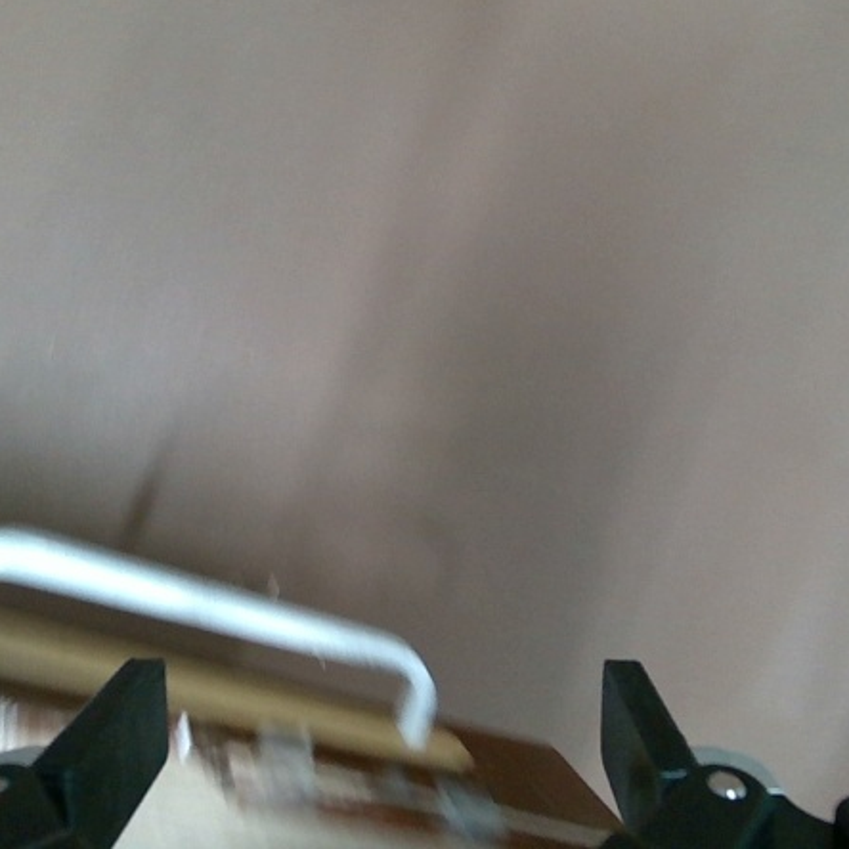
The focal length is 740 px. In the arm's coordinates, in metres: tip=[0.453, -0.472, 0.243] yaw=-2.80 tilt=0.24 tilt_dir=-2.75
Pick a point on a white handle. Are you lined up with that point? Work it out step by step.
White handle: at (25, 557)
Going straight down, the gripper lands at: (305, 480)
Error right in the image ≈ -0.116 m
Error up in the image ≈ -0.007 m
Image right, in the arm's axes = (cos(yaw), sin(yaw)) = (cos(-2.80), sin(-2.80)) = (-0.942, -0.335)
Image up, in the arm's axes = (-sin(yaw), cos(yaw)) = (0.335, -0.942)
Move = error right × image right + error up × image up = -0.116 × (-0.942, -0.335) + (-0.007) × (0.335, -0.942) = (0.107, 0.045) m
Goal = tip + move = (0.453, -0.472) + (0.107, 0.045) = (0.560, -0.427) m
Distance to move = √(0.107² + 0.045²) = 0.116 m
Lined up (within 0.02 m)? 0.116 ≥ 0.02, so no
